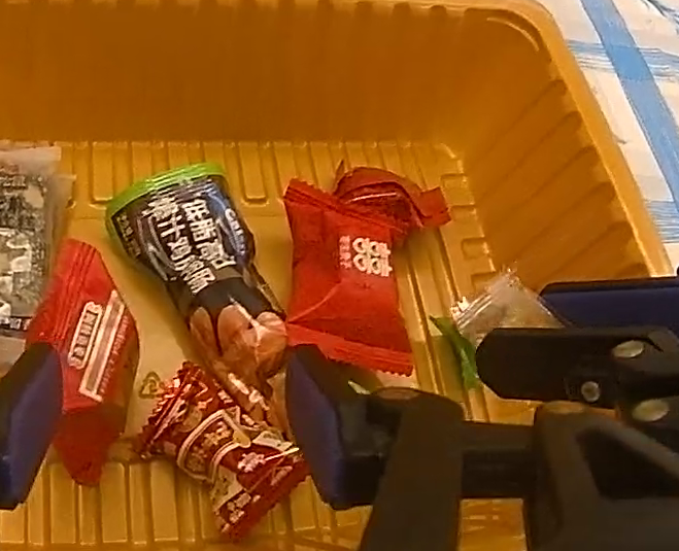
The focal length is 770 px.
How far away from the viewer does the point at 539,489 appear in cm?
9.0

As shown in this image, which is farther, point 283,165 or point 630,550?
point 283,165

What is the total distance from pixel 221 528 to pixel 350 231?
0.106m

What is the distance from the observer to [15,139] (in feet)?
0.897

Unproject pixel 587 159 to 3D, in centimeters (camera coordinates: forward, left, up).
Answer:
(26.8, -9.1, 3.9)

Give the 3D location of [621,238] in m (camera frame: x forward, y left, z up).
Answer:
(0.253, -0.098, 0.010)

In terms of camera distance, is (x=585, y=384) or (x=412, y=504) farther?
(x=585, y=384)

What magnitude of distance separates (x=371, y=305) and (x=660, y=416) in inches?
5.03

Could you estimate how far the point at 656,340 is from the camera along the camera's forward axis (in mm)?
159

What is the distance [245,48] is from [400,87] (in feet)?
0.221

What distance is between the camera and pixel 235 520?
21.4 cm

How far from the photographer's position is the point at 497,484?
0.096 m

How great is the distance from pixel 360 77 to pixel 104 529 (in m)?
0.191

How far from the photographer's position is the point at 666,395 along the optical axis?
144mm

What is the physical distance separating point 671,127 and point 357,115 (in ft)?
0.640

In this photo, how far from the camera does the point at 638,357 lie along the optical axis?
6.08 inches

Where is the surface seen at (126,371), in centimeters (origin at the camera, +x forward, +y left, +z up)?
(20.3, 5.7, -2.7)

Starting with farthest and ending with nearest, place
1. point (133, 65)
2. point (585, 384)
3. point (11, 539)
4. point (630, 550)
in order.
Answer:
point (133, 65)
point (11, 539)
point (585, 384)
point (630, 550)

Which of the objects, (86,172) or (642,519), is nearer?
(642,519)

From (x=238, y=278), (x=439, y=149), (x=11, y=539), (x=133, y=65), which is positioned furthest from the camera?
(x=439, y=149)

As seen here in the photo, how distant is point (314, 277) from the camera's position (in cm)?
25.1

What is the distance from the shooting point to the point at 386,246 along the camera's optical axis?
261 millimetres

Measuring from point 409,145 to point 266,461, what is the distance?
0.162m
